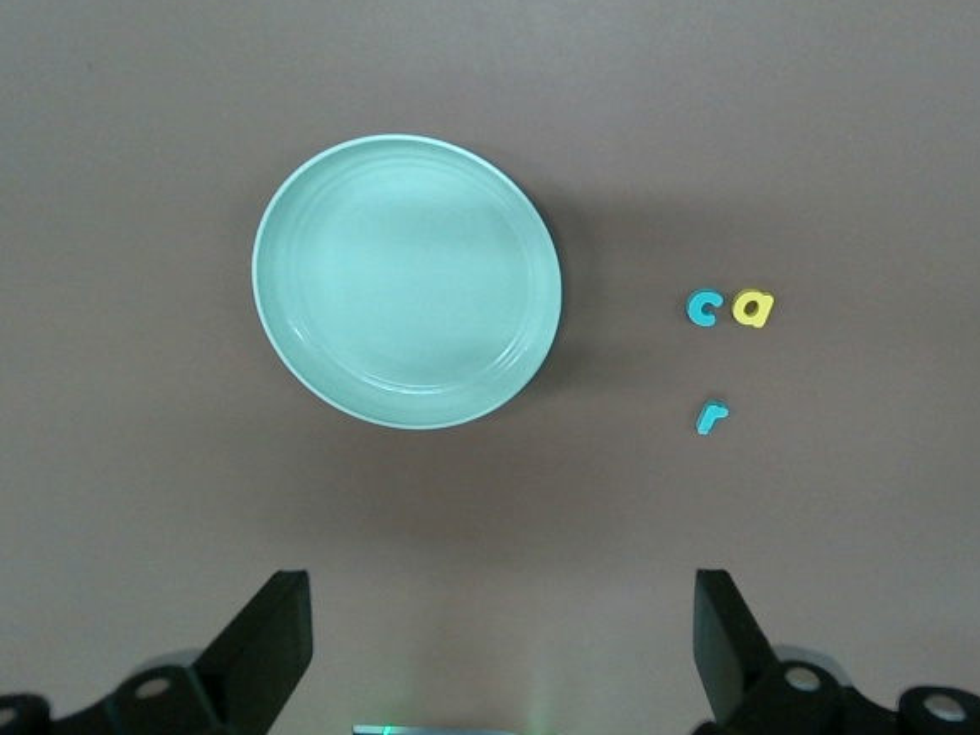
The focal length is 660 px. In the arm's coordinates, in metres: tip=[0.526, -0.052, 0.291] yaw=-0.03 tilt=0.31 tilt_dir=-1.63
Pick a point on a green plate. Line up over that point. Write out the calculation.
Green plate: at (408, 266)
Where the gripper would land: (531, 261)
Offset right in the image ~ -0.083 m
Offset up in the image ~ -0.003 m
Image right, in the arm's axes = (cos(yaw), sin(yaw)) = (cos(-0.03), sin(-0.03)) = (1.000, -0.030)
Image up, in the arm's axes = (-sin(yaw), cos(yaw)) = (0.030, 1.000)
Move = offset right * image right + offset up * image up = -0.083 * (1.000, -0.030) + (-0.003) * (0.030, 1.000) = (-0.083, -0.001) m
New position = tip + move = (0.526, -0.052) + (-0.083, -0.001) = (0.443, -0.053) m
Length of the move = sqrt((-0.083)**2 + (-0.001)**2) = 0.083 m
Lined up to begin with (within 0.02 m)? 0.083 >= 0.02, so no
